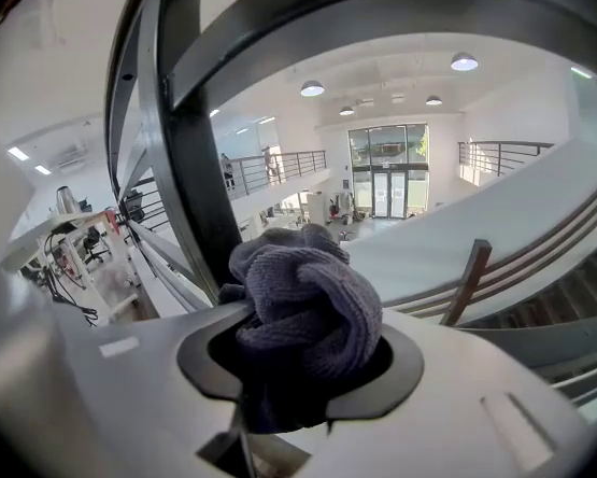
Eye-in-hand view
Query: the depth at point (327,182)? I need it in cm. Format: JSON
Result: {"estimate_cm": 568}
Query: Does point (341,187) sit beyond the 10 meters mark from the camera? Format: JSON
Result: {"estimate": false}
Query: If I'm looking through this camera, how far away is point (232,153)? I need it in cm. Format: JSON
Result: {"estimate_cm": 439}
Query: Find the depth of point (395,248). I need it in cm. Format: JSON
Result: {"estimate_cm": 115}
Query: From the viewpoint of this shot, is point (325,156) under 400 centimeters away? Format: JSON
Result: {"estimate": false}
